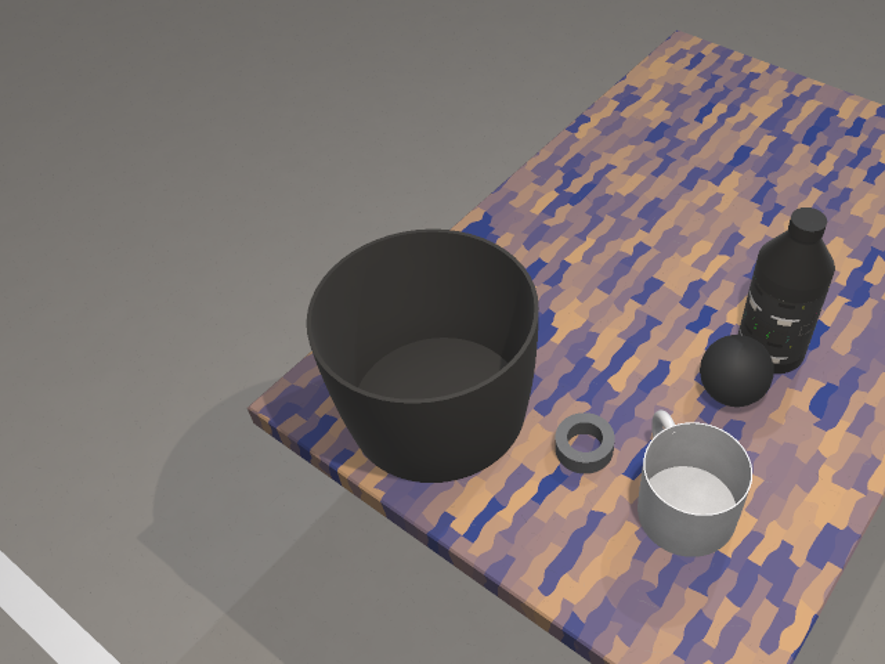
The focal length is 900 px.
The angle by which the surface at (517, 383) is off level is 87 degrees.
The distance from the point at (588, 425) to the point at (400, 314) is 21 cm.
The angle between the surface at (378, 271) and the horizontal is 87 degrees.
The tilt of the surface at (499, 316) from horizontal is 84 degrees.
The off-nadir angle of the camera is 41 degrees.
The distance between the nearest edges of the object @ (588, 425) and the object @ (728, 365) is 10 cm.
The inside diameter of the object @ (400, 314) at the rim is 18 cm.
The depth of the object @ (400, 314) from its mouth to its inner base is 13 cm.
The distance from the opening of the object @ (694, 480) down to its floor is 7 cm.
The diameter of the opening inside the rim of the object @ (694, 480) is 8 cm.
